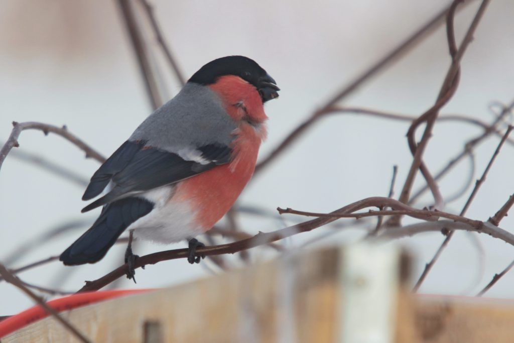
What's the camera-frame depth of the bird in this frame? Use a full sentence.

The distance from the camera to the bird comes out to 22.7in.

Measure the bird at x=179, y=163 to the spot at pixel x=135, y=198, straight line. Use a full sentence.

The distance from the bird at x=179, y=163 to the spot at pixel x=135, y=198 is 1.5in.

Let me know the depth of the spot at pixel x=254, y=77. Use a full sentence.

In camera coordinates, the spot at pixel x=254, y=77 has a depth of 25.0in.

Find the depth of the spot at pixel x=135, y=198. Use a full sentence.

The camera sees the spot at pixel x=135, y=198 at a depth of 21.7in.

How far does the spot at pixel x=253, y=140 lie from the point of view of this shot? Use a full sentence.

The depth of the spot at pixel x=253, y=140 is 24.0in.

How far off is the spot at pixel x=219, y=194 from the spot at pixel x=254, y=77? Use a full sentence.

The vector from the spot at pixel x=254, y=77 to the spot at pixel x=219, y=194 has a length of 3.5in.

